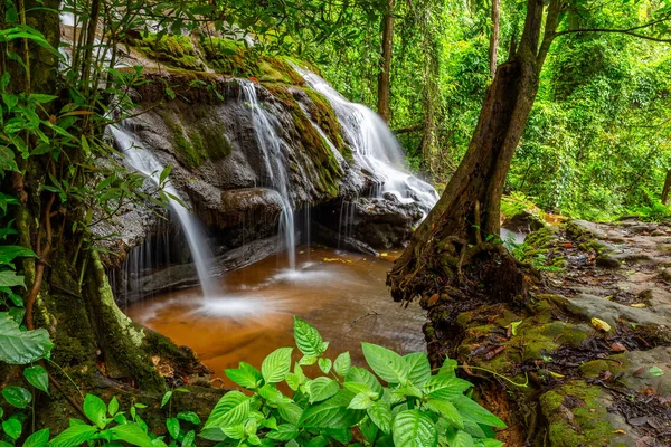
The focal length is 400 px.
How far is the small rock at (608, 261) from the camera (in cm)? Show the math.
Edge pixels: (595, 262), (620, 262)
Actual size ≈ 25.5 cm
Size in the image = 620 - 595 = 25 px
Distance = focal length · actual size / size in the image = 400 · 25.5 / 25 = 408.0 cm
